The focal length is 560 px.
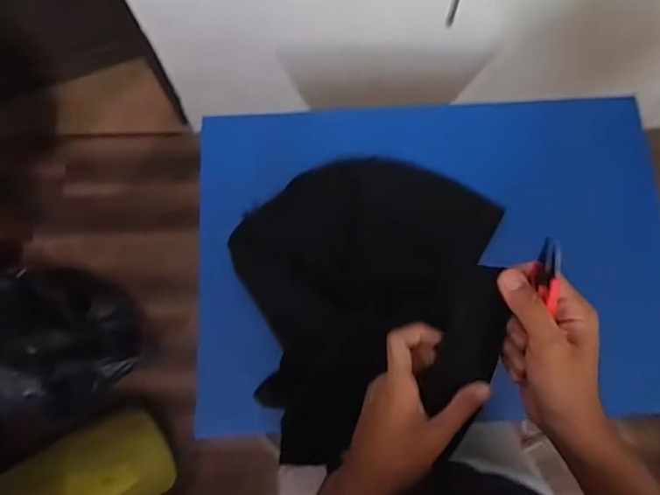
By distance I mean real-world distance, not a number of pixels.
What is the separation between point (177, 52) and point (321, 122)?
23.15 inches

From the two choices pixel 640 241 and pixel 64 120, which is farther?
pixel 64 120

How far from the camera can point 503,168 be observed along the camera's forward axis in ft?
3.071

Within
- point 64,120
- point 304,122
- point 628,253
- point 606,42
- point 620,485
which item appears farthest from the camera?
point 64,120

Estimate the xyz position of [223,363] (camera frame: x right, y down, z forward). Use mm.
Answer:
(-155, 169, 814)

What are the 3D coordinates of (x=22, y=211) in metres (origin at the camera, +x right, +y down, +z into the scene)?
(-0.842, -0.099, 1.530)

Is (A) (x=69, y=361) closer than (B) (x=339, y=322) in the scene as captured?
No

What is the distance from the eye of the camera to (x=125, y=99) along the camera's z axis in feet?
6.165

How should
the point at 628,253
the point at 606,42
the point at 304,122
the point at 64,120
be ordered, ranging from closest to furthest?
the point at 628,253
the point at 304,122
the point at 606,42
the point at 64,120

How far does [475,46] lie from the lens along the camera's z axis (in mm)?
1337

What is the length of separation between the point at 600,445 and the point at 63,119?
1.858m

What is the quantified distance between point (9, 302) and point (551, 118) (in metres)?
1.330

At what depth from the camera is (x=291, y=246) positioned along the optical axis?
2.576 feet

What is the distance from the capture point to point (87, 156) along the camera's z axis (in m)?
1.868

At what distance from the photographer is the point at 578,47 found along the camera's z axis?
1.307 m

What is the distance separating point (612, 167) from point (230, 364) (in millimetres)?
658

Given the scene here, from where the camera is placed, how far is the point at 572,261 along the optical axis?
88.6 cm

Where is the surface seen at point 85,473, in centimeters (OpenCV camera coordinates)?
(-54.5, 50.4, 124.5)

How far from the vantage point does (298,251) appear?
0.784 meters

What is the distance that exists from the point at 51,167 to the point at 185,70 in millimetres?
722

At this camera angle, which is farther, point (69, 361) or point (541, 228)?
point (69, 361)

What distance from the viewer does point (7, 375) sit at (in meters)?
1.388

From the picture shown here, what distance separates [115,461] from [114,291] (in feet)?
1.558
